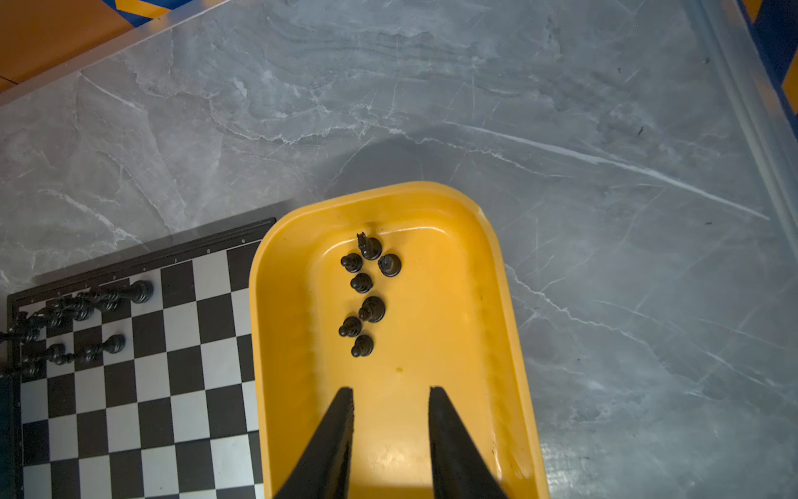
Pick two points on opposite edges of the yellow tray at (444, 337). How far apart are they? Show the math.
Actual size ≈ 16.1 cm
Edge pixels: (254, 358), (518, 337)
Size in pixels = √((518 - 254)² + (358 - 337)²) = 265 px
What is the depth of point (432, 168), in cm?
23.9
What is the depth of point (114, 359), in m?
0.259
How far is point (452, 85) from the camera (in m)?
0.243
